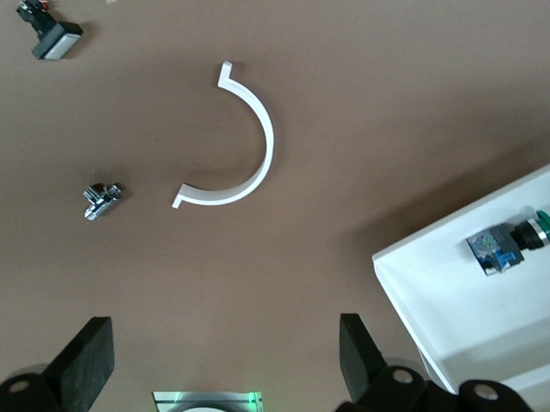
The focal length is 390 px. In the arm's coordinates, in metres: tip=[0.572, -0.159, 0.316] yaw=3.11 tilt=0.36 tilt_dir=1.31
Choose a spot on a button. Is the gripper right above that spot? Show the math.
Button: at (512, 242)
Going straight down, the gripper lands at: (265, 120)
Offset right in the picture ≈ 0.289 m
Offset up in the picture ≈ -0.135 m
Picture right, in the arm's axes = (cos(yaw), sin(yaw)) = (cos(3.11), sin(3.11)) = (-1.000, 0.032)
Picture up, in the arm's axes = (-sin(yaw), cos(yaw)) = (-0.032, -1.000)
Move = offset right × picture right + offset up × picture up = 0.289 × (-1.000, 0.032) + (-0.135) × (-0.032, -1.000) = (-0.285, 0.144) m
New position = tip + move = (0.572, -0.159) + (-0.285, 0.144) = (0.287, -0.015) m
Distance to move = √((-0.285)² + 0.144²) = 0.319 m
Lined up (within 0.02 m)? 0.319 ≥ 0.02, so no
